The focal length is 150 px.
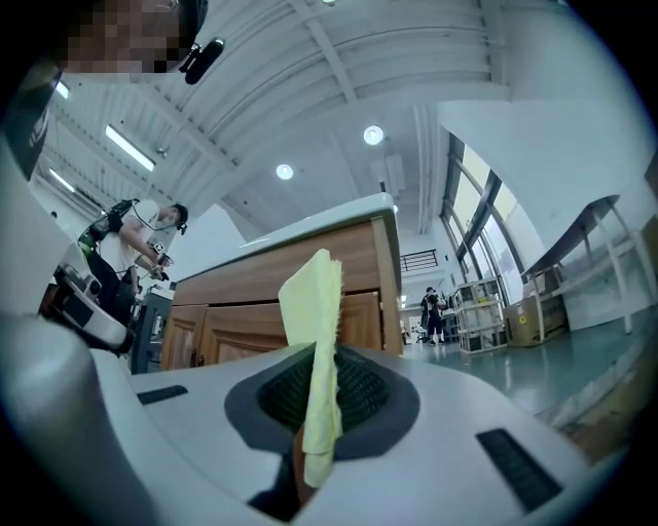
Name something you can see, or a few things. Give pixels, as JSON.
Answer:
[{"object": "cloth", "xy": [313, 298]}]

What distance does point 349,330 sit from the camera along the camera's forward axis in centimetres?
11.8

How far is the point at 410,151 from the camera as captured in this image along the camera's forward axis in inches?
137.42

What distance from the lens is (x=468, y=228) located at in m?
3.120

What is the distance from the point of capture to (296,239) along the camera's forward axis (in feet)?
0.604

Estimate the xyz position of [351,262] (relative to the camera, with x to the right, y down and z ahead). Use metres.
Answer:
(0.021, -0.004, 0.142)

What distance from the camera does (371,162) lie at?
3907 mm

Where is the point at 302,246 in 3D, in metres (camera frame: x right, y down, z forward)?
(-0.030, -0.024, 0.178)

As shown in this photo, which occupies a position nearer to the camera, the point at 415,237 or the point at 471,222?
the point at 471,222

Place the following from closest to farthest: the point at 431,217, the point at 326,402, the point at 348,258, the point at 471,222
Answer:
the point at 326,402
the point at 348,258
the point at 471,222
the point at 431,217

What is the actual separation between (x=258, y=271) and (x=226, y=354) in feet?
0.404

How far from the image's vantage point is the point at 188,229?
2.509 meters

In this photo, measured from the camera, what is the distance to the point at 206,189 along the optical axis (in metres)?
2.244

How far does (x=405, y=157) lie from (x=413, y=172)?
0.589 meters

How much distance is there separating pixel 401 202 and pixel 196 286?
20.006 ft

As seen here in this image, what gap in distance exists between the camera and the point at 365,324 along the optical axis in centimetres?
11.4

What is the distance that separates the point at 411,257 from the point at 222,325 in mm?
6393

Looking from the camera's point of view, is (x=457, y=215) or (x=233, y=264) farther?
(x=457, y=215)
